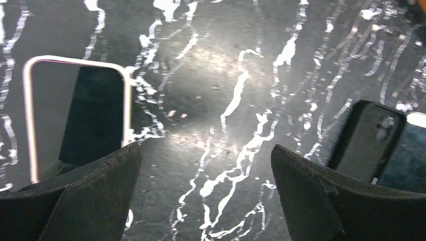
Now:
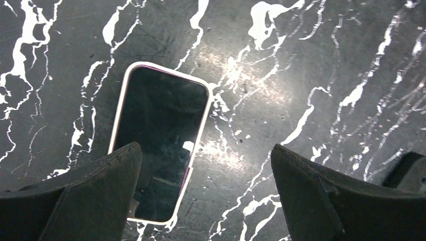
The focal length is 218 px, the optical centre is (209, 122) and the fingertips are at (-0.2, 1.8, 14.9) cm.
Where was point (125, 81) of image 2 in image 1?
[28, 80]
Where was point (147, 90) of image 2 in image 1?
[55, 86]
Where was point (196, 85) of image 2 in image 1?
[108, 72]
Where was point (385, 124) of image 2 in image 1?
[327, 77]
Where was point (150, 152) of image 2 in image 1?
[80, 149]
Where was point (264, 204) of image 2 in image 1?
[221, 182]
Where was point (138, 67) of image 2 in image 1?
[37, 62]
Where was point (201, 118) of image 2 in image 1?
[122, 106]
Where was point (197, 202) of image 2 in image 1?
[149, 193]
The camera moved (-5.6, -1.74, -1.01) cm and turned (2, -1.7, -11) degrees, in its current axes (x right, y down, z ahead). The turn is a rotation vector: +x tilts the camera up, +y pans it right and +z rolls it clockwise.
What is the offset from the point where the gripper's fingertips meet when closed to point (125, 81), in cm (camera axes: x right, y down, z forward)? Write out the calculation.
In image 1: (28, 80)
Lens distortion: small
Corrected for the turn = (28, 80) rotated by (-2, 1.7, 11) degrees = (50, 57)
Shift in x = 50 - 125 = -75 px
Pixels from centre = 50 - 209 = -159 px
Depth = (focal length * move right - pixels from centre * move ahead) / shift = (218 * (-5.6) - (-159) * (-1.01)) / (-75) = (-1220.8 - 160.59) / (-75) = -1381.39 / (-75) = 18.4 cm
Right of the camera = (x - centre x) * depth / focal length = (125 - 209) * 18.4 / 218 = -7.1 cm
Down from the camera = (y - centre y) * depth / focal length = (81 - 122) * 18.4 / 218 = -3.5 cm
From the fingertips = (right, down, depth) - fingertips = (-7.1, -3.5, 18.4) - (-0.2, 1.8, 14.9) = (-6.9, -5.3, 3.5) cm
Between the fingers? no
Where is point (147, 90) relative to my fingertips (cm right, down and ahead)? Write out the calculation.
In image 1: (55, 86)
Lens distortion: small
Corrected for the turn = (55, 86) rotated by (-2, 1.7, 11) degrees = (74, 67)
Shift in x = 74 - 147 = -73 px
Pixels from centre = 74 - 209 = -135 px
Depth = (focal length * move right - pixels from centre * move ahead) / shift = (218 * (-5.6) - (-135) * (-1.01)) / (-73) = (-1220.8 - 136.35) / (-73) = -1357.15 / (-73) = 18.6 cm
Right of the camera = (x - centre x) * depth / focal length = (147 - 209) * 18.6 / 218 = -5.3 cm
Down from the camera = (y - centre y) * depth / focal length = (90 - 122) * 18.6 / 218 = -2.7 cm
From the fingertips = (right, down, depth) - fingertips = (-5.3, -2.7, 18.6) - (-0.2, 1.8, 14.9) = (-5.1, -4.5, 3.7) cm
Between the fingers? no
